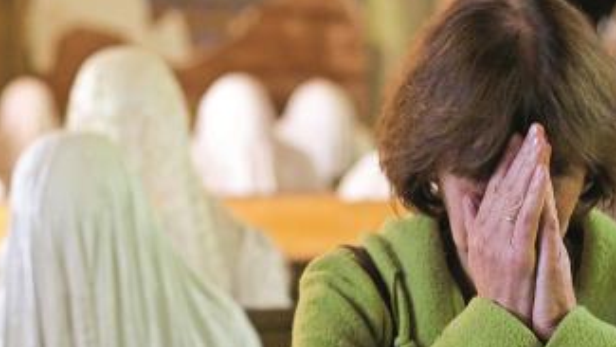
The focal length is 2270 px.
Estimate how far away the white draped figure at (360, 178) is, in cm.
985.2
